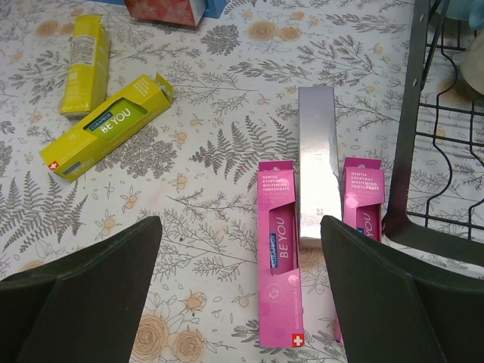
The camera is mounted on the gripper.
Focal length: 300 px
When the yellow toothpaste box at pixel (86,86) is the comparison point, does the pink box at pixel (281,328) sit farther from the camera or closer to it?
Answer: Closer.
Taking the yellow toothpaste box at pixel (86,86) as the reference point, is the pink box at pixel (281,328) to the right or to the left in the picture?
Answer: Right.
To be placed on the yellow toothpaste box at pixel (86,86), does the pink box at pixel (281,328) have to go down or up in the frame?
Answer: Up.
